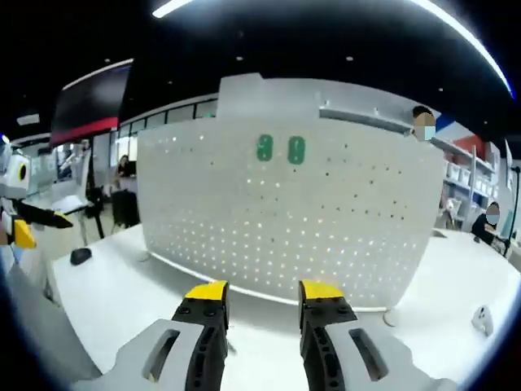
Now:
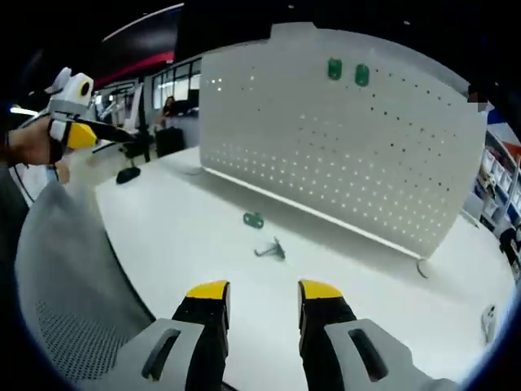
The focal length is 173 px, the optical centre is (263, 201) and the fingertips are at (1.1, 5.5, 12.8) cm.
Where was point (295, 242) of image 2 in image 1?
[248, 333]
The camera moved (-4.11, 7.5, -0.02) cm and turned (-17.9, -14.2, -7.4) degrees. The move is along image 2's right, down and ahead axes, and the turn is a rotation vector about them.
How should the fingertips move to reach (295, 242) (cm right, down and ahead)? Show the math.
Match in image 1: (248, 333)
Lens distortion: too large to triangulate
Depth ~ 30.7 cm
Right of the camera ~ 5.9 cm
Down from the camera ~ 7.5 cm
From the fingertips = (right, down, depth) - fingertips = (5.9, 7.5, 30.7) - (1.1, 5.5, 12.8) = (4.8, 2.0, 17.9) cm
Between the fingers? no
